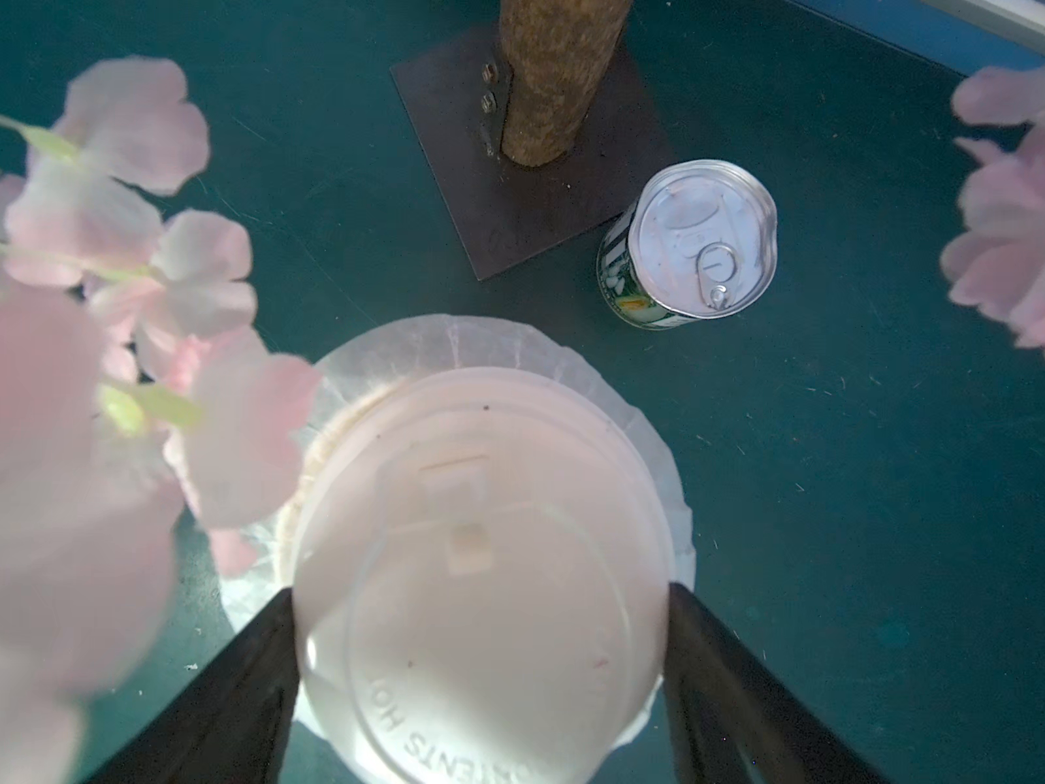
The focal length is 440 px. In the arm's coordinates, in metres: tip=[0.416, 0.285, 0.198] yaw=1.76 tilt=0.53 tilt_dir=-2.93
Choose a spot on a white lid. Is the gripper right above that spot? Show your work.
White lid: pixel (485, 562)
Spot straight below the gripper: (470, 629)
Gap right in the image ~ 0.003 m
Gap up in the image ~ 0.017 m
Image right, in the arm's axes = (cos(yaw), sin(yaw)) = (cos(1.76), sin(1.76)) = (-0.188, 0.982)
Image up, in the arm's axes = (-sin(yaw), cos(yaw)) = (-0.982, -0.188)
Move = gap right * image right + gap up * image up = 0.003 * (-0.188, 0.982) + 0.017 * (-0.982, -0.188) = (-0.017, 0.000) m
Target = tip + move = (0.416, 0.285) + (-0.017, 0.000) = (0.399, 0.285) m
Distance to move = sqrt((-0.017)**2 + 0.000**2) = 0.017 m
Lined up (within 0.02 m)? 0.017 < 0.02, so yes
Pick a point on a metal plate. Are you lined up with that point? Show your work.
Metal plate: pixel (516, 208)
Spot straight below the gripper: (470, 629)
Gap right in the image ~ 0.027 m
Gap up in the image ~ 0.166 m
Image right, in the arm's axes = (cos(yaw), sin(yaw)) = (cos(1.76), sin(1.76)) = (-0.188, 0.982)
Image up, in the arm's axes = (-sin(yaw), cos(yaw)) = (-0.982, -0.188)
Move = gap right * image right + gap up * image up = 0.027 * (-0.188, 0.982) + 0.166 * (-0.982, -0.188) = (-0.168, -0.005) m
Target = tip + move = (0.416, 0.285) + (-0.168, -0.005) = (0.248, 0.280) m
Distance to move = sqrt((-0.168)**2 + (-0.005)**2) = 0.168 m
Lined up (within 0.02 m)? 0.168 >= 0.02, so no
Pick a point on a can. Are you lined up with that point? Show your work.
Can: pixel (686, 257)
Spot straight below the gripper: (470, 629)
Gap right in the image ~ 0.107 m
Gap up in the image ~ 0.118 m
Image right, in the arm's axes = (cos(yaw), sin(yaw)) = (cos(1.76), sin(1.76)) = (-0.188, 0.982)
Image up, in the arm's axes = (-sin(yaw), cos(yaw)) = (-0.982, -0.188)
Move = gap right * image right + gap up * image up = 0.107 * (-0.188, 0.982) + 0.118 * (-0.982, -0.188) = (-0.136, 0.083) m
Target = tip + move = (0.416, 0.285) + (-0.136, 0.083) = (0.280, 0.368) m
Distance to move = sqrt((-0.136)**2 + 0.083**2) = 0.159 m
Lined up (within 0.02 m)? 0.159 >= 0.02, so no
